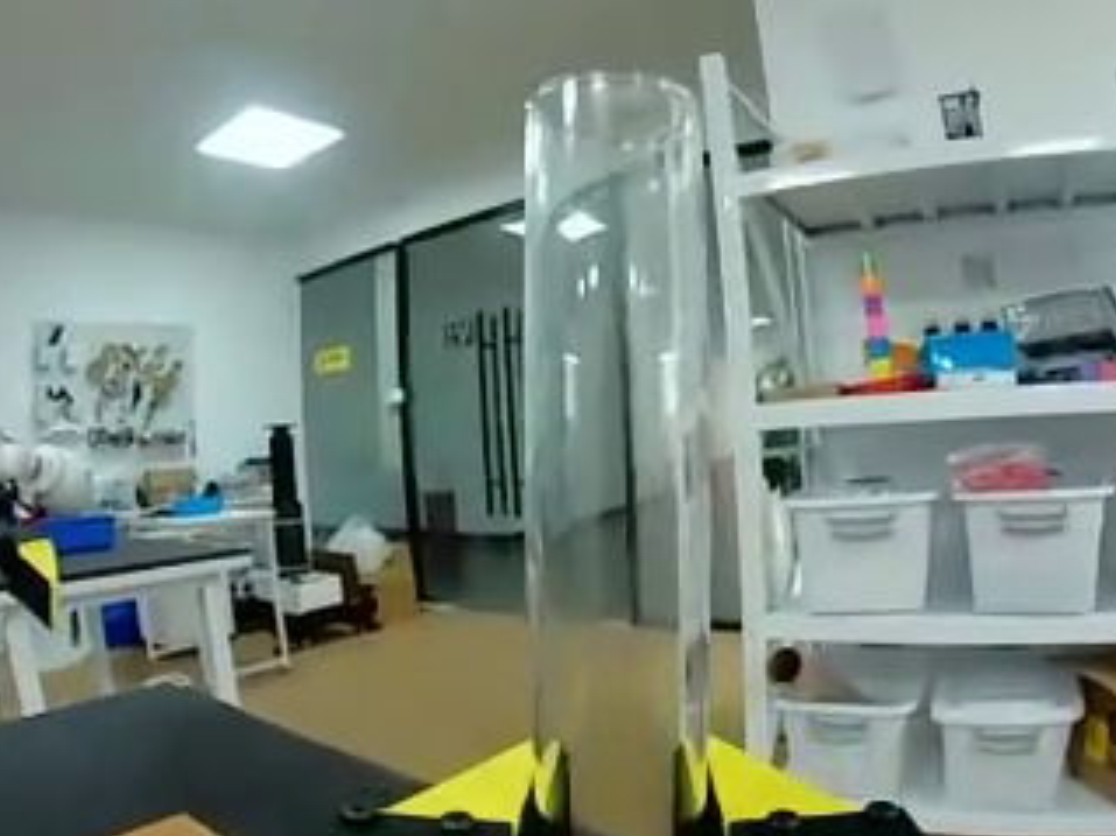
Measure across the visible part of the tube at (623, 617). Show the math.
Physical size ~ 2.4 cm
Endpoints: (533, 617), (708, 617)
Size in pixels = 708 - 533 = 175 px
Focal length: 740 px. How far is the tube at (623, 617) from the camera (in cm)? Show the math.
Depth = focal length * physical size / size in pixels = 740 * 2.4 / 175 = 10.1 cm
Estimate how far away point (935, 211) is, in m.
1.61
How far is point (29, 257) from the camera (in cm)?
347.6
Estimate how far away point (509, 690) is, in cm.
276.9
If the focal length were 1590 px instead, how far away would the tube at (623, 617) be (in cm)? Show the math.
Depth = focal length * physical size / size in pixels = 1590 * 2.4 / 175 = 21.8 cm
